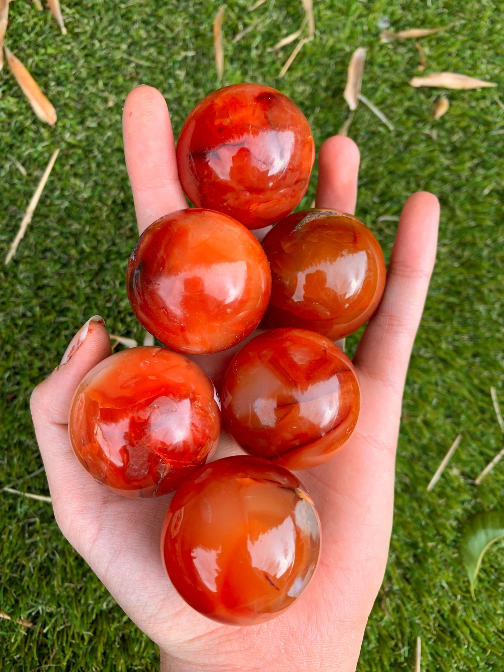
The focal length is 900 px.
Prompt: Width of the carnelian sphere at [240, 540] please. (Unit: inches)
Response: ~1.8 inches

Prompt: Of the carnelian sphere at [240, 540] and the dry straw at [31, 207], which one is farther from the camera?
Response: the dry straw

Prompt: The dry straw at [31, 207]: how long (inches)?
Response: ~1.9 inches

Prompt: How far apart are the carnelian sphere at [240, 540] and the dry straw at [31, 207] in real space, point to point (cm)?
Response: ~17.5 centimeters

